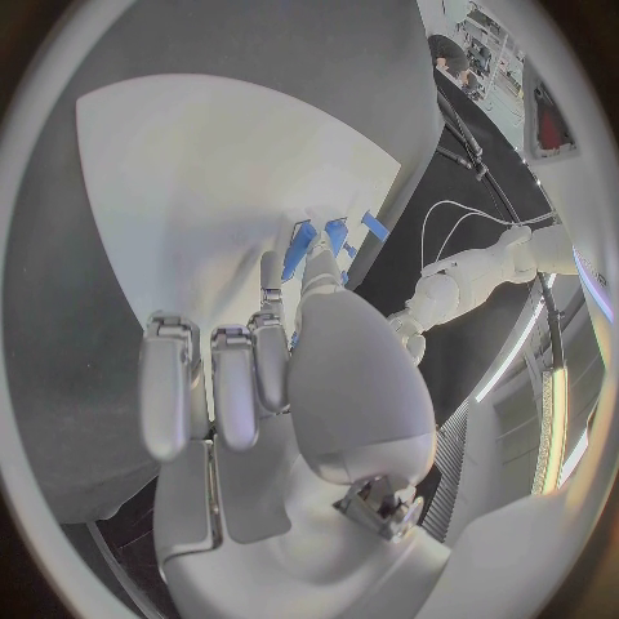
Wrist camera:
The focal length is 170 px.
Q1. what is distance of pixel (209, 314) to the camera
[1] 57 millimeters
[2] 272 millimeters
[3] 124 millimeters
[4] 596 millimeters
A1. [3]

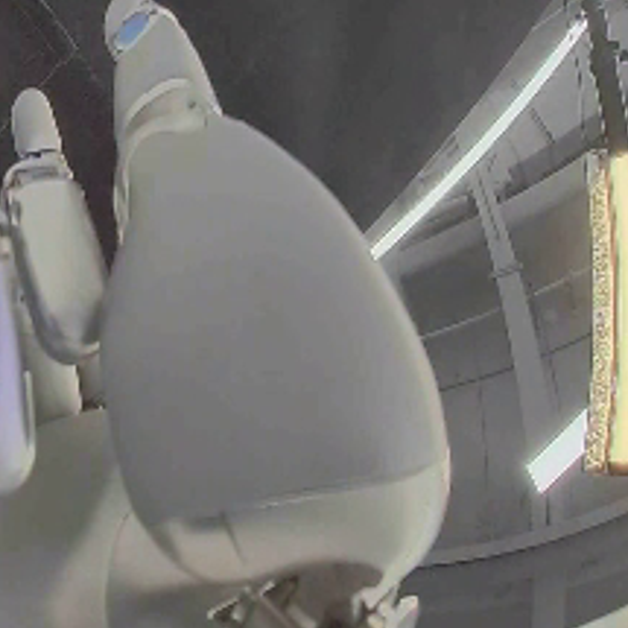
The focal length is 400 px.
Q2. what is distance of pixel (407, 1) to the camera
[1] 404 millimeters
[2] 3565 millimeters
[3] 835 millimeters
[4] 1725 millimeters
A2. [3]

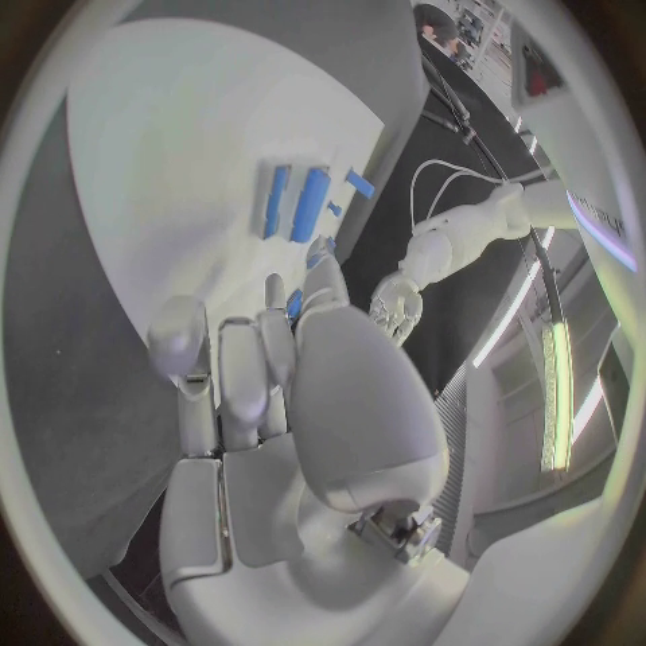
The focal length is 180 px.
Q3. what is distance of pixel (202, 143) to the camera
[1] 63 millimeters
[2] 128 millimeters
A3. [1]

